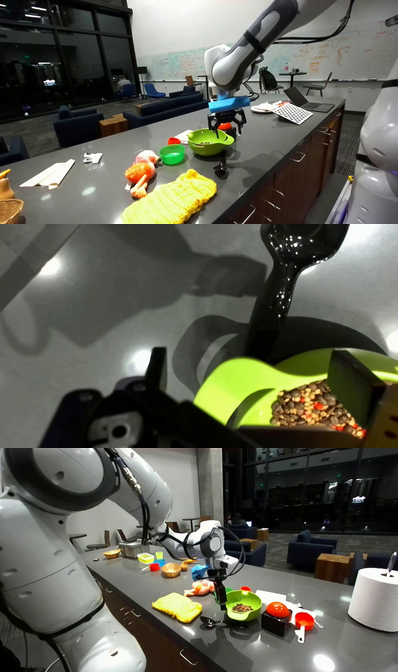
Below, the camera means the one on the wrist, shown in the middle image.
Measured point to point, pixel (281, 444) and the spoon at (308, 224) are 19 centimeters apart.
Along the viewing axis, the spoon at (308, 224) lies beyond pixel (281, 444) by 14 centimeters.
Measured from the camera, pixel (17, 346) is 34 centimeters away.
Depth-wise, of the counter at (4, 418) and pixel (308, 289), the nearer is pixel (308, 289).
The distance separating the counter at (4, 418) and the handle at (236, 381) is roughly 33 centimeters.
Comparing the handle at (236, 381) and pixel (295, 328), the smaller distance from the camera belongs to the handle at (236, 381).
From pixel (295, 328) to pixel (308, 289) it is 4 centimeters.
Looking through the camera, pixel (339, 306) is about 28 centimeters away.
